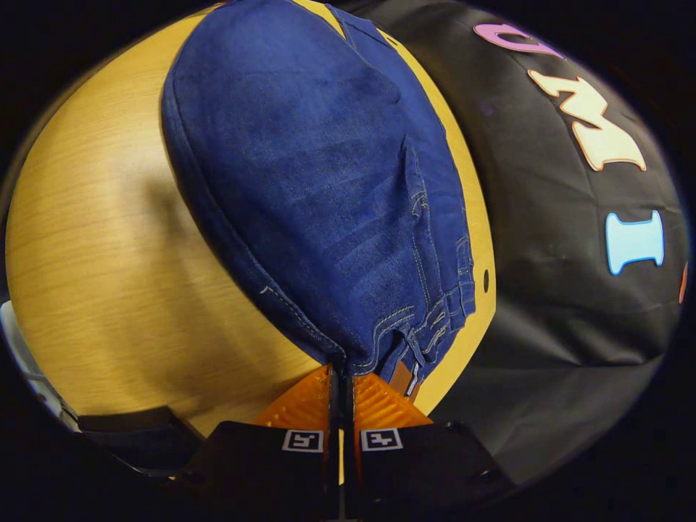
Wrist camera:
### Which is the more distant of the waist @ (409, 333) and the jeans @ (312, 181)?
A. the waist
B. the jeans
A

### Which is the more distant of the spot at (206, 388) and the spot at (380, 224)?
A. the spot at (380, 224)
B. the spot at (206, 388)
A

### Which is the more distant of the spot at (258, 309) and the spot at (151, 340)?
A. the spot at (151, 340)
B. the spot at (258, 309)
B

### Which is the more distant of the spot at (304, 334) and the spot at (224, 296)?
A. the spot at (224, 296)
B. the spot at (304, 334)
B

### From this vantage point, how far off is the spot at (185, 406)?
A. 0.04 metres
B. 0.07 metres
B

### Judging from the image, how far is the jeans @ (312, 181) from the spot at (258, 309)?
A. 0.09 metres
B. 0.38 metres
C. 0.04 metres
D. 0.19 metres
A

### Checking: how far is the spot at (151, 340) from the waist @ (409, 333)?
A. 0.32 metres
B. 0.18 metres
B

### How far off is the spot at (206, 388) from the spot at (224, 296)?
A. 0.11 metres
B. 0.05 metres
B

